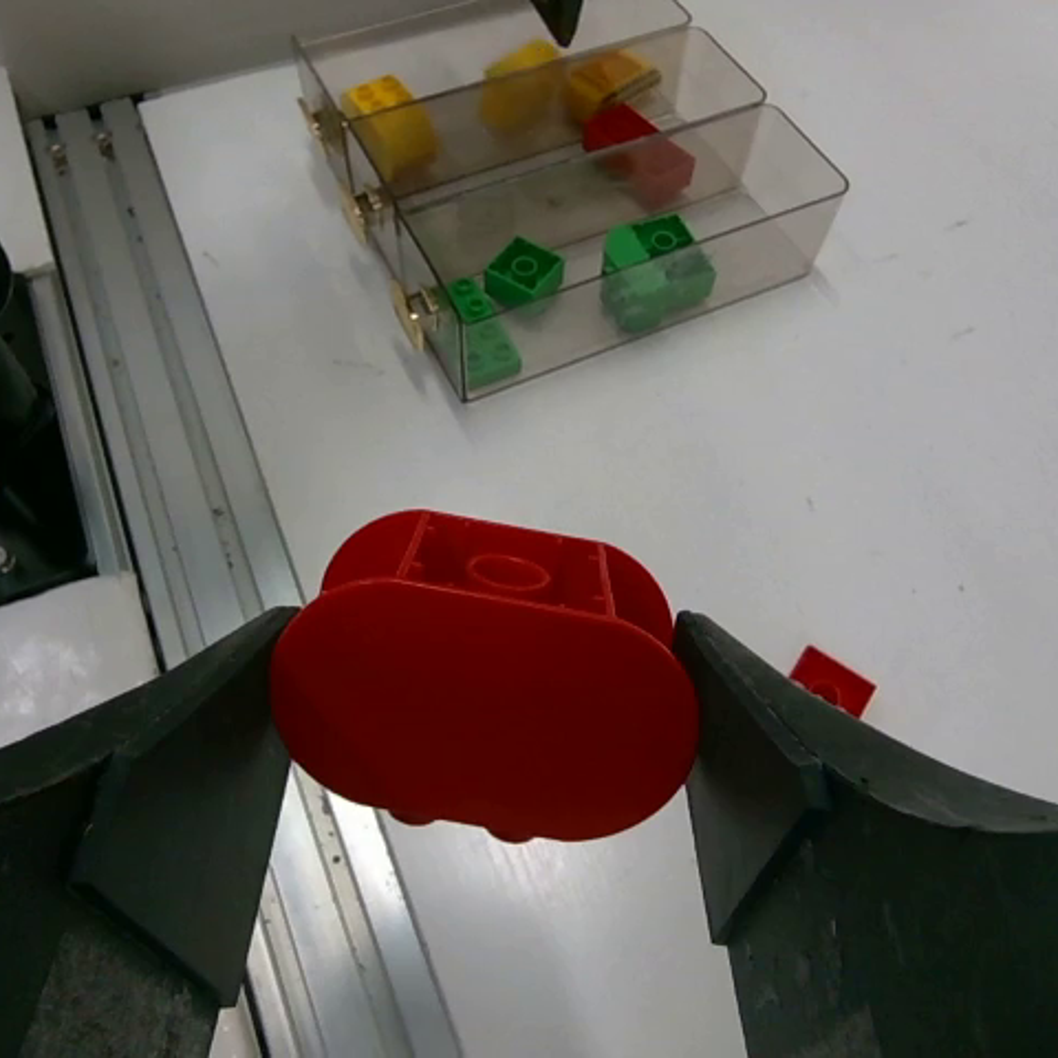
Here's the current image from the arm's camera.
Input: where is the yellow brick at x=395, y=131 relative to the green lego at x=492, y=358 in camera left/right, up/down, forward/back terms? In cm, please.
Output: 5.7 cm to the left, 14.2 cm up, 6.5 cm forward
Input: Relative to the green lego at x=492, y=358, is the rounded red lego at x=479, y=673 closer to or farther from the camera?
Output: closer
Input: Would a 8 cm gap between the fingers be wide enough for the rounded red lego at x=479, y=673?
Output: yep
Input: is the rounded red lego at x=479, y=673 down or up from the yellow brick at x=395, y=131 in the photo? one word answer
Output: down
